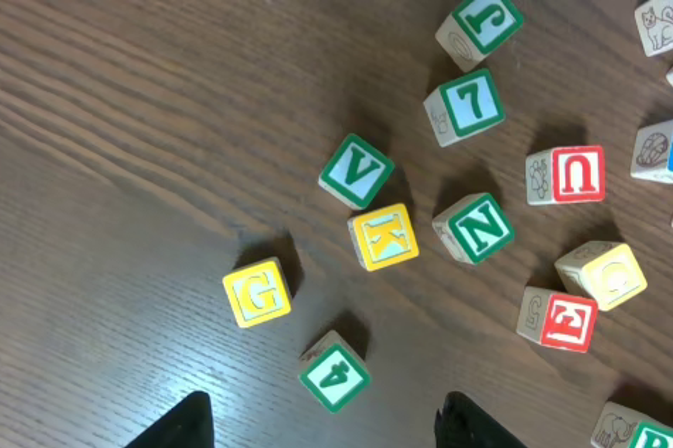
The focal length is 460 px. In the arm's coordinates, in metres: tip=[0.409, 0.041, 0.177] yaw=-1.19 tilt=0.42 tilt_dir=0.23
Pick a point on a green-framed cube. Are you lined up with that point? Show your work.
Green-framed cube: at (357, 170)
Where the gripper would land: (298, 299)
Gap right in the picture: about 0.029 m
Gap up in the picture: about 0.073 m
Picture right, in the arm's axes = (cos(yaw), sin(yaw)) = (cos(-1.19), sin(-1.19)) = (0.372, -0.928)
Picture up, in the arm's axes = (-sin(yaw), cos(yaw)) = (0.928, 0.372)
Move = gap right * picture right + gap up * picture up = 0.029 * (0.372, -0.928) + 0.073 * (0.928, 0.372) = (0.079, 0.000) m
New position = tip + move = (0.409, 0.041) + (0.079, 0.000) = (0.488, 0.041) m
Length of the move = sqrt(0.079^2 + 0.000^2) = 0.079 m
Lined up (within 0.02 m)? 0.079 >= 0.02, so no
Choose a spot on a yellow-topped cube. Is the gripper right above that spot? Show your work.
Yellow-topped cube: at (254, 284)
Where the gripper would land: (298, 299)
Gap right in the picture: about -0.024 m
Gap up in the picture: about 0.012 m
Picture right, in the arm's axes = (cos(yaw), sin(yaw)) = (cos(-1.19), sin(-1.19)) = (0.372, -0.928)
Picture up, in the arm's axes = (-sin(yaw), cos(yaw)) = (0.928, 0.372)
Move = gap right * picture right + gap up * picture up = -0.024 * (0.372, -0.928) + 0.012 * (0.928, 0.372) = (0.002, 0.027) m
New position = tip + move = (0.409, 0.041) + (0.002, 0.027) = (0.411, 0.068) m
Length of the move = sqrt(0.002^2 + 0.027^2) = 0.027 m
Lined up (within 0.02 m)? 0.027 >= 0.02, so no
